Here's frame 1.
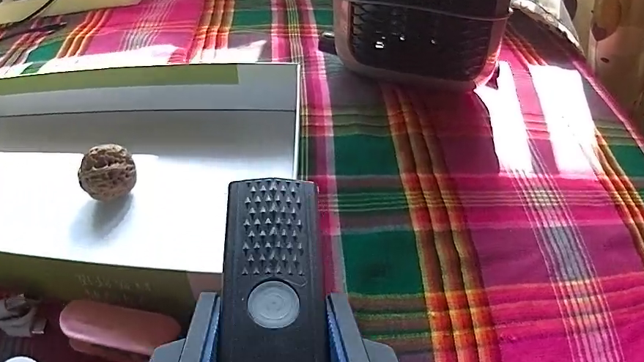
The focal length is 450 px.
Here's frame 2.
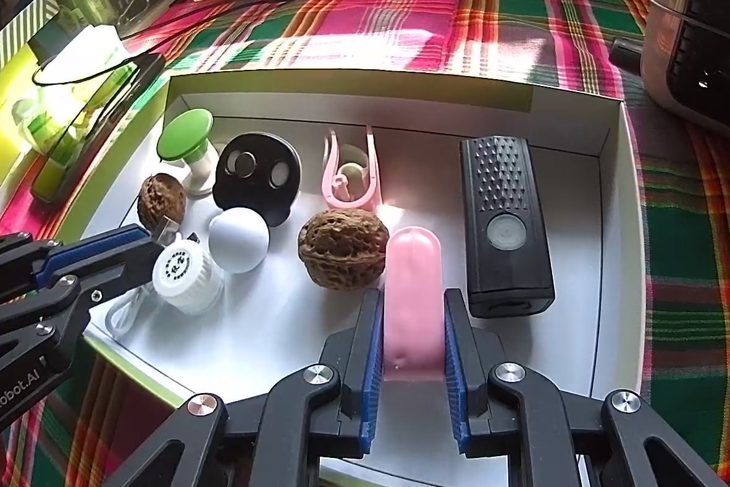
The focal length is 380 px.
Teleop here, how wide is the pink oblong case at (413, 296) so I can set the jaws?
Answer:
about 0.017 m
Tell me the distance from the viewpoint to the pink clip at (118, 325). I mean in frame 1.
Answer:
about 0.162 m
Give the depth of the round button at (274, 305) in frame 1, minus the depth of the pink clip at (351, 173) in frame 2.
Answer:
-0.042 m
